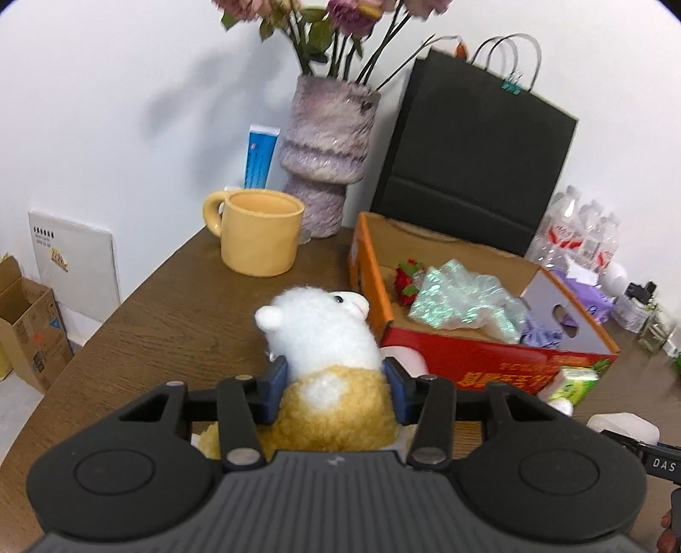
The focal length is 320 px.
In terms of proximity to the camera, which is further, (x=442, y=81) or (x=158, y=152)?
(x=158, y=152)

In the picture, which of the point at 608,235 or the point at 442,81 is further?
the point at 608,235

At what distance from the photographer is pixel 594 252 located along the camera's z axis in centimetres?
49.5

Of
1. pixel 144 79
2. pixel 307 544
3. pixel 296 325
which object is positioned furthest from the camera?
pixel 144 79

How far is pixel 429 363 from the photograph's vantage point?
241mm

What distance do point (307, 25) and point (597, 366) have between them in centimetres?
56.4

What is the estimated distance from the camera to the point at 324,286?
0.374 metres

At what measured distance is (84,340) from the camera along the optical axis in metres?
0.866

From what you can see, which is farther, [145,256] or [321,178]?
[145,256]

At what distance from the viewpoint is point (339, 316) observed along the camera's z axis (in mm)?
156

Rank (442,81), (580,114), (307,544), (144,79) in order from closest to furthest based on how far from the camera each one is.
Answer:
(307,544) → (442,81) → (580,114) → (144,79)

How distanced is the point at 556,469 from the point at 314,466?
51mm

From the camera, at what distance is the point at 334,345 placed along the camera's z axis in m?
0.139

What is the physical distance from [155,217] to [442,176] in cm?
58.2

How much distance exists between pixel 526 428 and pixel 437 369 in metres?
0.189

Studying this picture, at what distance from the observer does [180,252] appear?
14.21 inches

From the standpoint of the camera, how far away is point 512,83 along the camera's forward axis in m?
0.327

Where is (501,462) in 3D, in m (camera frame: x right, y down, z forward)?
(0.034, 0.037, 0.052)

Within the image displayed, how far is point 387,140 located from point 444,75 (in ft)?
0.549

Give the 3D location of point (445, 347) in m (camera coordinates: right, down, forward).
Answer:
(0.082, 0.047, 0.231)

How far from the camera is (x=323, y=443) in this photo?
0.105m

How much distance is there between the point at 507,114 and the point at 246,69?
43.3 centimetres

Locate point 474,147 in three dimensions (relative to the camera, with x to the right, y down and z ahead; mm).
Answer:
(189, -190, 380)
